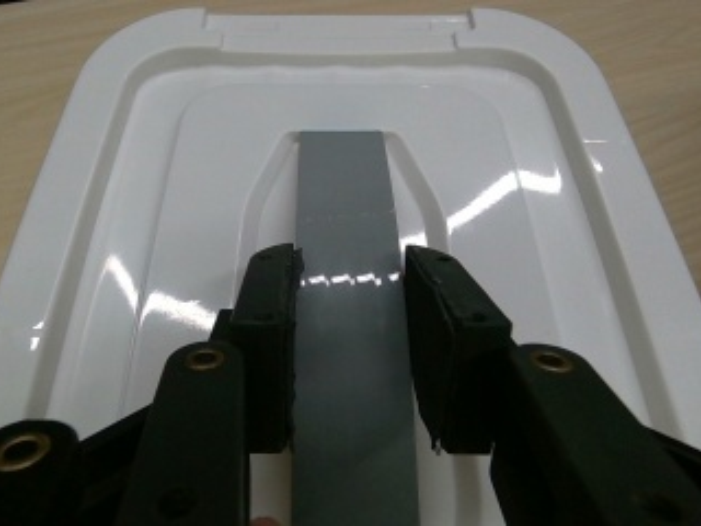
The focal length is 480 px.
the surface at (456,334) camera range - 76 mm
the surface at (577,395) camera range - 66 mm
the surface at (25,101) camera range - 268 mm
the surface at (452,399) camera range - 78 mm
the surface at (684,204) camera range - 285 mm
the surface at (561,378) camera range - 69 mm
